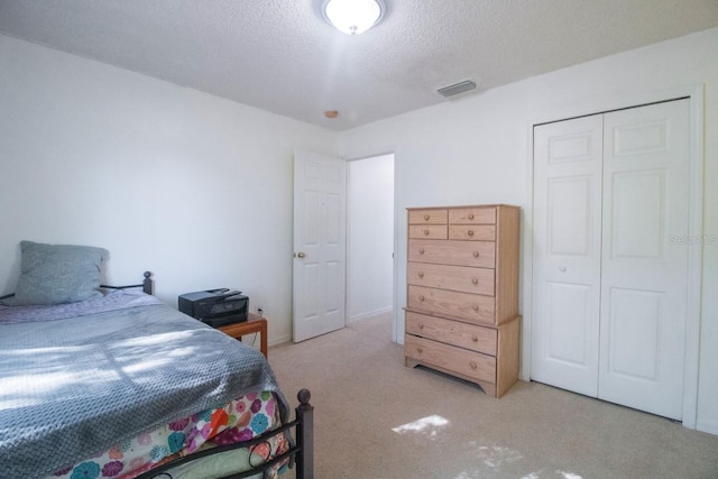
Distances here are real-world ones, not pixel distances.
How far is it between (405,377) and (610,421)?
1.39 metres

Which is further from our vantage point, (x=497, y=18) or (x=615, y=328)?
(x=615, y=328)

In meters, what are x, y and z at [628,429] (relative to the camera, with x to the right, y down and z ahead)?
(1.68, 1.18, 2.02)

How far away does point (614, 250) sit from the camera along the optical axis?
229 centimetres

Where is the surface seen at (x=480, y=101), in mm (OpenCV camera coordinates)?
(1087, -1232, 2900)

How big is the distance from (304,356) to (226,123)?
235 centimetres

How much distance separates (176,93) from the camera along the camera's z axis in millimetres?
2781

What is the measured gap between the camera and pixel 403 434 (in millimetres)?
1961

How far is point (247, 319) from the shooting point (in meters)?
2.74

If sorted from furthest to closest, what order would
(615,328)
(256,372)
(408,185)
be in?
1. (408,185)
2. (615,328)
3. (256,372)

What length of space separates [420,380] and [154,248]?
2446mm

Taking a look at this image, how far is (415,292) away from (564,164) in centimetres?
155

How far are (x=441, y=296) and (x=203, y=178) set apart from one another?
2.36m

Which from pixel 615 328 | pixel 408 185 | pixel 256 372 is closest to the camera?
pixel 256 372

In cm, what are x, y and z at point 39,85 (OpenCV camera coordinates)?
(-216, -104, 220)

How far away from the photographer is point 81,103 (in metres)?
2.35

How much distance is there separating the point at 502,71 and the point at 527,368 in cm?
238

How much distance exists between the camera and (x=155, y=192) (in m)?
2.69

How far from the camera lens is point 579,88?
2400 mm

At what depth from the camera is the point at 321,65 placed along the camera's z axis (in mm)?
2436

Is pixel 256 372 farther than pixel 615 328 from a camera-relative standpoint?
No

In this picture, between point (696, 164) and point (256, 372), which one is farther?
point (696, 164)

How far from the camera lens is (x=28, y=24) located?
1987 mm
